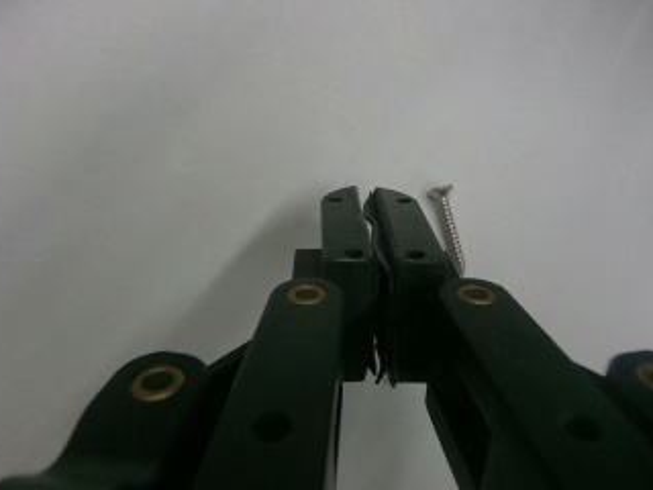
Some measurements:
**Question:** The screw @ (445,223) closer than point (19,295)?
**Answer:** no

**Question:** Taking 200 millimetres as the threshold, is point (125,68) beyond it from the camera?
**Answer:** no

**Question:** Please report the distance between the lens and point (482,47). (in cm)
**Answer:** The camera is 14.6 centimetres from point (482,47).

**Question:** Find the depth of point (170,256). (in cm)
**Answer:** That's 10.5 centimetres.

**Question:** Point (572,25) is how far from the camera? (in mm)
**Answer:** Roughly 159 millimetres.

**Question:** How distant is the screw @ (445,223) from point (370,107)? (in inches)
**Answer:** Around 1.6 inches, point to point.

